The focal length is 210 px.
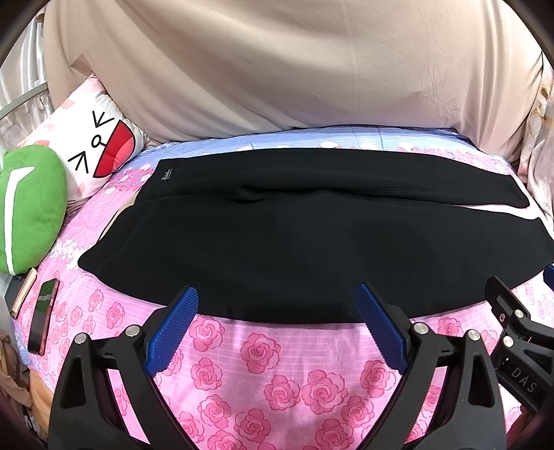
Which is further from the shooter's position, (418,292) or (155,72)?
(155,72)

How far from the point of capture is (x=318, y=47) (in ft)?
0.961

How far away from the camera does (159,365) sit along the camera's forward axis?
6.2 centimetres

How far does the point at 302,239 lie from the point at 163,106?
53.0 cm

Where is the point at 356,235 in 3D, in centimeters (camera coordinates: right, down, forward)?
(9.4, 1.2, 23.4)

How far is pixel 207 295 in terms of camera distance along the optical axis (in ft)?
0.682

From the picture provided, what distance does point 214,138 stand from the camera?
56.2 cm

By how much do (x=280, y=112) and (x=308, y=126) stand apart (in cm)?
8.4

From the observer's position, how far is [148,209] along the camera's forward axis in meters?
0.333

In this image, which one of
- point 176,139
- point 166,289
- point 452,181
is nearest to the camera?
point 166,289

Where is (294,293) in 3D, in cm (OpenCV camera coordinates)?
(1.8, 6.7, 19.9)

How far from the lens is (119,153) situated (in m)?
0.493

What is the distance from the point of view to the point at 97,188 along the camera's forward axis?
46.5cm

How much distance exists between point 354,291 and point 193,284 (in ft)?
0.564

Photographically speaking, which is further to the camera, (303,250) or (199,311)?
(303,250)

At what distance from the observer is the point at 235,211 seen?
0.288 m

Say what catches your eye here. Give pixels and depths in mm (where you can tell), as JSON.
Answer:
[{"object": "pink rose bedsheet", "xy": [263, 353], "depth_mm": 164}, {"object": "green plush", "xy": [28, 208]}, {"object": "beige sheet", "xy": [277, 69], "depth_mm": 347}, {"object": "cartoon-face pillow", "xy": [94, 142]}]

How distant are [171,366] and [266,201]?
23.9 cm
